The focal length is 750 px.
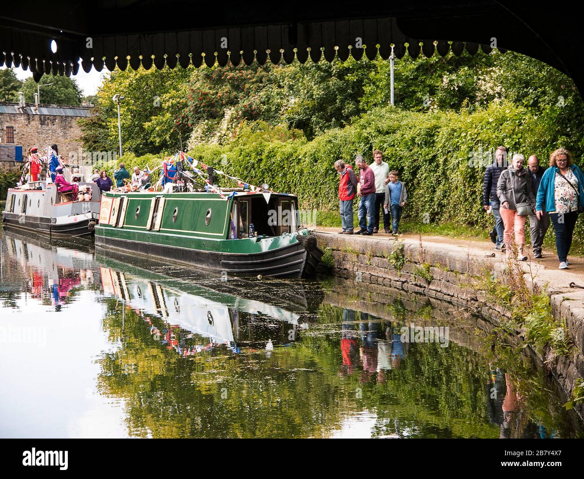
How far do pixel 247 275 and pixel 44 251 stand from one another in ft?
28.7

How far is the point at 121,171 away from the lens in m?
25.4

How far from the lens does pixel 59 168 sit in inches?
1041

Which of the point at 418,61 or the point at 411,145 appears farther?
the point at 418,61

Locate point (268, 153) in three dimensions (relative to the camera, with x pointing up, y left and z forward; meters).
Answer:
(2.48, 0.68, 21.66)

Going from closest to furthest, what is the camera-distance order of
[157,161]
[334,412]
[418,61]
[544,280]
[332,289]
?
[334,412], [544,280], [332,289], [418,61], [157,161]

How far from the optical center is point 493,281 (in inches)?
364

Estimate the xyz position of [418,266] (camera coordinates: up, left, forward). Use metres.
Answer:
(-0.43, -1.99, 11.86)

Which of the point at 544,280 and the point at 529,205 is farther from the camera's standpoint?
the point at 529,205

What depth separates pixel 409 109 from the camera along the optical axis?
82.0ft

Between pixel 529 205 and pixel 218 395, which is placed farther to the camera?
pixel 529 205

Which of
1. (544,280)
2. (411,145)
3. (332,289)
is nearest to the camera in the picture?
(544,280)

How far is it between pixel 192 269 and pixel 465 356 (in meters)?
8.91

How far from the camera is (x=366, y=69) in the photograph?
26438 millimetres

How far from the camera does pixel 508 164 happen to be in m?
11.6

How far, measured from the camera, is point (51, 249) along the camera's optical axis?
70.5ft

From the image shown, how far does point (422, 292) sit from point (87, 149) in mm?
39824

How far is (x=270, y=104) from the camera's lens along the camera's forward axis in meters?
30.3

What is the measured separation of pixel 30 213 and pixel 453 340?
23.5 meters

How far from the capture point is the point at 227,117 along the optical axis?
30656 mm

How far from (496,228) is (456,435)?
242 inches

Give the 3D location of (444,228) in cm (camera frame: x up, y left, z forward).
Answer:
(20, -284, 1398)

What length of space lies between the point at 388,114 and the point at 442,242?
5447 millimetres
